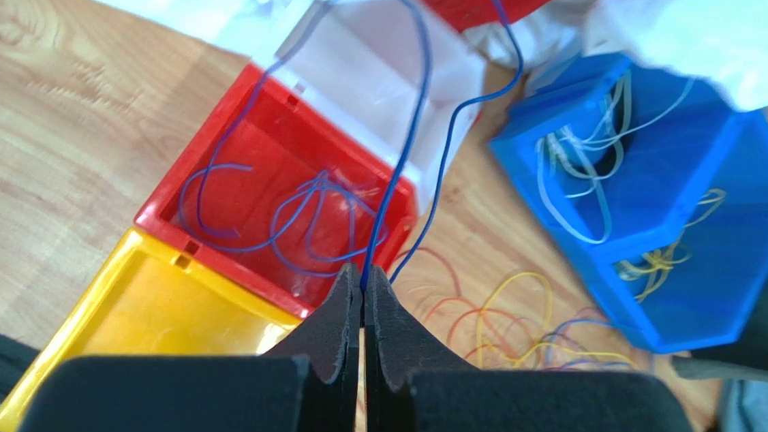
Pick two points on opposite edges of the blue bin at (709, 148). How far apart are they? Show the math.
Actual size ≈ 25.0 cm
Edge pixels: (570, 260), (765, 122)
Size in the image = √((765 − 570)² + (260 − 122)²) = 239 px
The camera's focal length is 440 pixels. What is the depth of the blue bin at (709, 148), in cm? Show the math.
Depth = focal length × actual size / size in the image = 440 × 25.0 / 239 = 46.0 cm
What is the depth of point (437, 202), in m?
0.42
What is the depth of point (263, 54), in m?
0.28
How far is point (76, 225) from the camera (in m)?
0.30
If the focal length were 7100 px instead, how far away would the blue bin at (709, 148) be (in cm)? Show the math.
Depth = focal length × actual size / size in the image = 7100 × 25.0 / 239 = 742.7 cm
